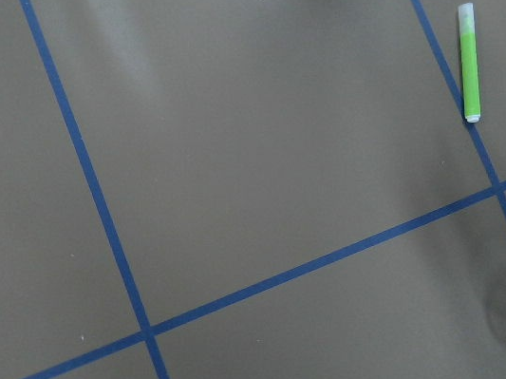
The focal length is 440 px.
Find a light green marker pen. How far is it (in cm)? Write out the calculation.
Location: (466, 9)
Opposite edges: (466, 4), (472, 121)
Size in pixels = sqrt((472 - 466)**2 + (121 - 4)**2) = 117 px
Actual size ~ 13.6 cm
Distance from the camera = focal length * actual size / size in pixels = 440 * 13.6 / 117 = 51.1 cm
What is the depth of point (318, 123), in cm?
47.6
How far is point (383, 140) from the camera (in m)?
0.480
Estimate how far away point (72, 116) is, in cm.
45.4
